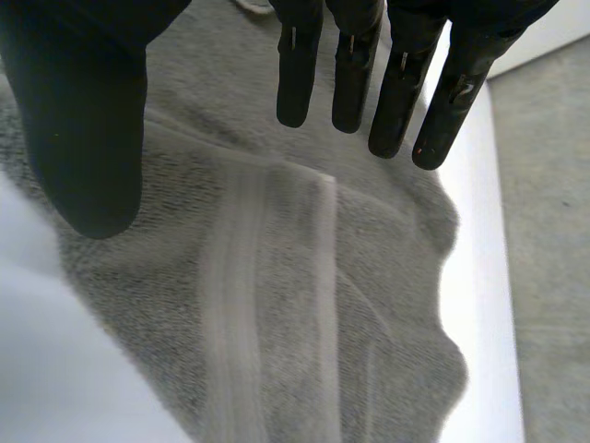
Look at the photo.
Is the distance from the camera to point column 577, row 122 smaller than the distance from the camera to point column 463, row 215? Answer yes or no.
No.

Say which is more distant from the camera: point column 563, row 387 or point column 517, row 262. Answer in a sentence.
In terms of distance to the camera, between point column 563, row 387 and point column 517, row 262 the larger belongs to point column 517, row 262.

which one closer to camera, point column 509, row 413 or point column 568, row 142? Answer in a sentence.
Checking point column 509, row 413 against point column 568, row 142, the one with less depth is point column 509, row 413.

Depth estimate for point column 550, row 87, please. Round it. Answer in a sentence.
As far as I can tell, point column 550, row 87 is 74 cm from the camera.

